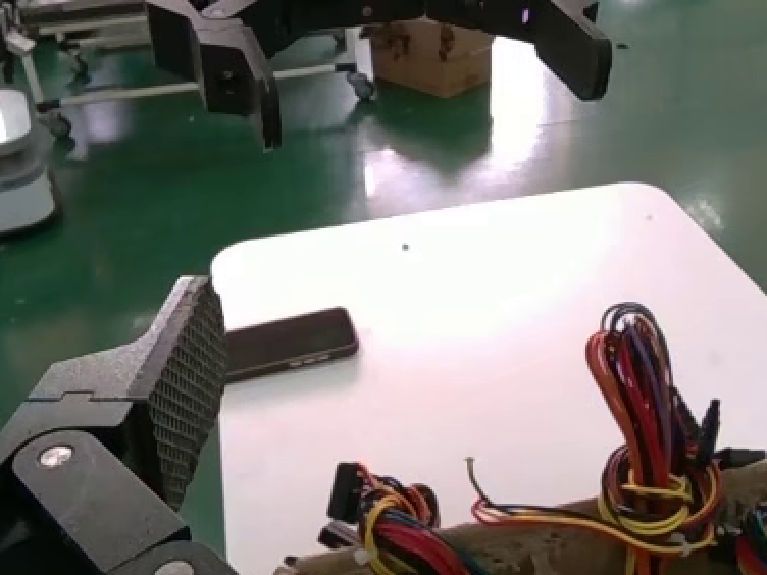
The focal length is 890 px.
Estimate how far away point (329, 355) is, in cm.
89.4
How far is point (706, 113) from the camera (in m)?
3.102
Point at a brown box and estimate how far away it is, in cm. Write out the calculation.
Position in the image: (429, 56)
Edges: (371, 44), (491, 71)
Size in the image = √((491 − 371)² + (71 − 44)²) = 123 px
True size ≈ 44.9 cm
Depth = focal length × true size / size in the image = 890 × 44.9 / 123 = 324.9 cm
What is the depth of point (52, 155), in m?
2.882
